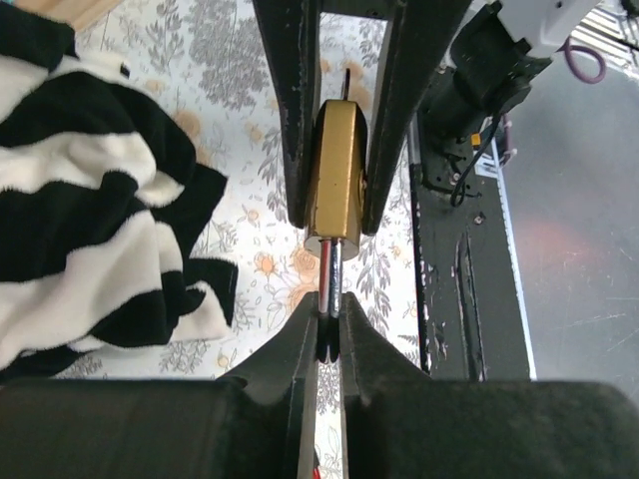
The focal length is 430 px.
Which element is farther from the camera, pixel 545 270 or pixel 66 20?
pixel 545 270

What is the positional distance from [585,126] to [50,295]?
71.8 cm

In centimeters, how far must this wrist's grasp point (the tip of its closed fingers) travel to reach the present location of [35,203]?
20.0

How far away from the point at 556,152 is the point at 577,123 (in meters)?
0.095

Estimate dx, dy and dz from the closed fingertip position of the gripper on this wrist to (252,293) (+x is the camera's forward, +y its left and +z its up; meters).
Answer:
(0.216, 0.060, -0.026)

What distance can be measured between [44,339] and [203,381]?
0.266 m

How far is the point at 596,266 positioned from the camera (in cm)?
52.3

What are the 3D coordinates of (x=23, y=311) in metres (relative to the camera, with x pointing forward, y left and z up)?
(0.247, 0.167, -0.041)

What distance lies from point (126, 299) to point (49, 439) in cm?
25.5

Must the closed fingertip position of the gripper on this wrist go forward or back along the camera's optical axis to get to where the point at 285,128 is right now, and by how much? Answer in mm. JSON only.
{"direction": "back", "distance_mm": 30}

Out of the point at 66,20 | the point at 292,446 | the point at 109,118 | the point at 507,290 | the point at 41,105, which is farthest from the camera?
the point at 507,290

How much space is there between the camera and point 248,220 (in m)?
0.392

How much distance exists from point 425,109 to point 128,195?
36.6 centimetres

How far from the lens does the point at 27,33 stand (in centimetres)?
28.0

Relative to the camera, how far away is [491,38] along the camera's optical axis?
1.315 ft

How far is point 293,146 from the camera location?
0.400 feet

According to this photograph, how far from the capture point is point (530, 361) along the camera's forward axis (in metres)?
0.430

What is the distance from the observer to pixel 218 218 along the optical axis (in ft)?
1.256

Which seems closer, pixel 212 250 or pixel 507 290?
pixel 212 250

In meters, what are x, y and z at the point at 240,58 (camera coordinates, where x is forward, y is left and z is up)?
(0.464, 0.085, 0.194)

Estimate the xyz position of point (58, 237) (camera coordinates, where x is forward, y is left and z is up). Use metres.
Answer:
(0.253, 0.151, 0.001)

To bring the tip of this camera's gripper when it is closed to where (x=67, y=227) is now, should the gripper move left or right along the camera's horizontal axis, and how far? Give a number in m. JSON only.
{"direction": "left", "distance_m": 0.152}

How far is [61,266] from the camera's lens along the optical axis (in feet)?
0.833

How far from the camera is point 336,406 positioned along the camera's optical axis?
35.1 centimetres

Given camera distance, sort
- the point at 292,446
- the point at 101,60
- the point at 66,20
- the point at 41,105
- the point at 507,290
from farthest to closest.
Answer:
1. the point at 507,290
2. the point at 66,20
3. the point at 101,60
4. the point at 41,105
5. the point at 292,446

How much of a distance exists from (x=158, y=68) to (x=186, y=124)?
2.67 inches

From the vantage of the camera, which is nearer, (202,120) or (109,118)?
(109,118)
